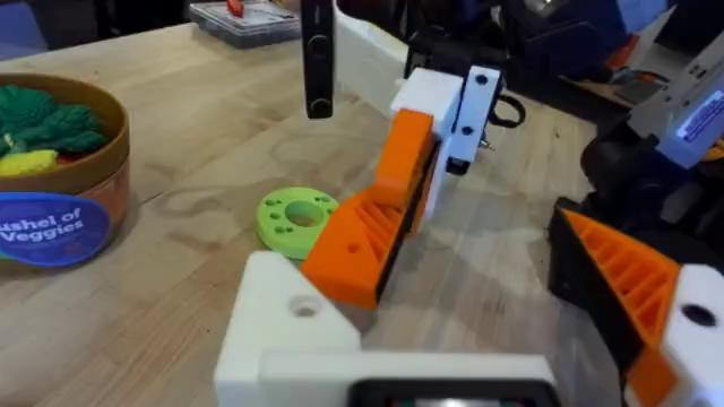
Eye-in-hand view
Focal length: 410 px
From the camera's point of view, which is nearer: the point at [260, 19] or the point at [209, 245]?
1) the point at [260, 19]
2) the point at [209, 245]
2
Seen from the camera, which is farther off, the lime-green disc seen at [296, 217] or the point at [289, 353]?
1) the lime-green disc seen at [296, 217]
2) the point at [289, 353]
1
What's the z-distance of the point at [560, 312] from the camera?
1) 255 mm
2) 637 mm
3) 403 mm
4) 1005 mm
3
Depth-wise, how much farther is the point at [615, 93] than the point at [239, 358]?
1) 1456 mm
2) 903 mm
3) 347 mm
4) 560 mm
1
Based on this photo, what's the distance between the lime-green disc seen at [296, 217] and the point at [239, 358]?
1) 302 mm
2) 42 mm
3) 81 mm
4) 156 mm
1
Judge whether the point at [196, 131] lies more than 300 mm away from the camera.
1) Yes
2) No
1
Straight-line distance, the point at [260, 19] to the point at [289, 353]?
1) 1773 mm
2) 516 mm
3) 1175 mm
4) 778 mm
4
